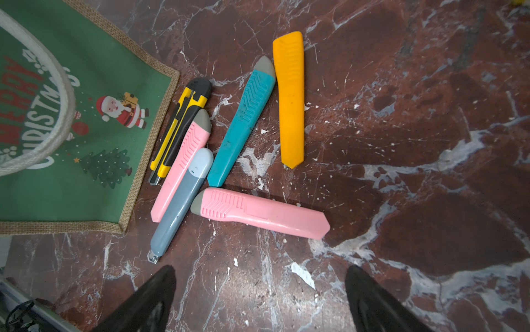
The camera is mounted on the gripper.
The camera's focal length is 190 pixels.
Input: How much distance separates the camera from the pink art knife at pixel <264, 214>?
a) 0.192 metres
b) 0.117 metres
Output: a
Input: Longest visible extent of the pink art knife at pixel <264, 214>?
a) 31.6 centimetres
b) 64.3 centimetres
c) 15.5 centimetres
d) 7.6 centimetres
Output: c
